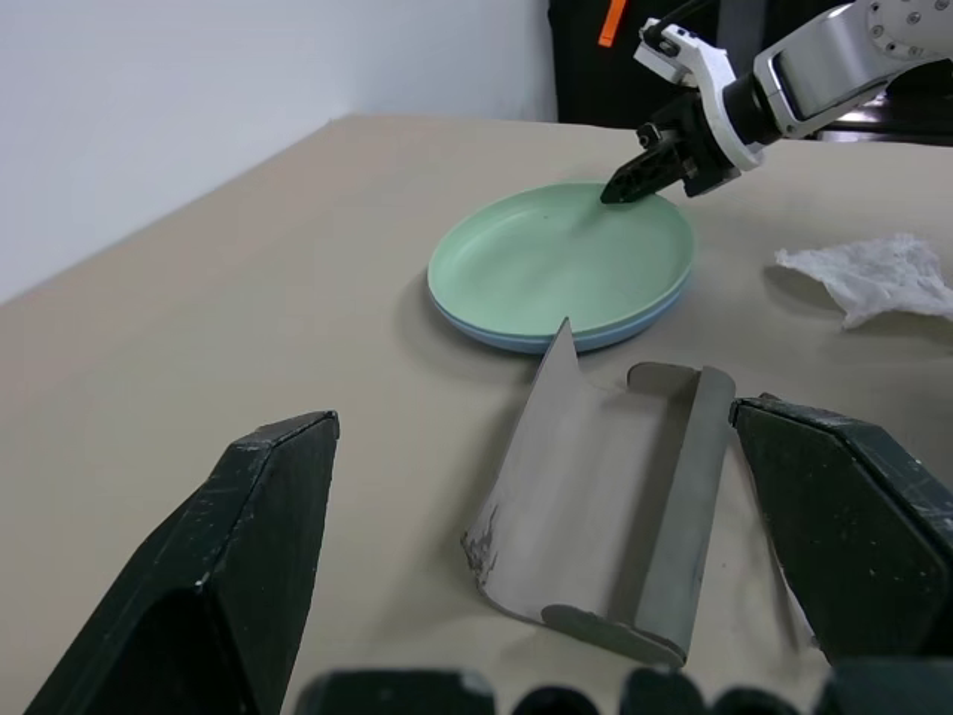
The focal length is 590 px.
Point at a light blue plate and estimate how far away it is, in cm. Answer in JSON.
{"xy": [505, 335], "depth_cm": 37.2}
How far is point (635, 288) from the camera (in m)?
0.401
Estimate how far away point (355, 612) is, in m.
0.270
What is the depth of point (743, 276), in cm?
40.7
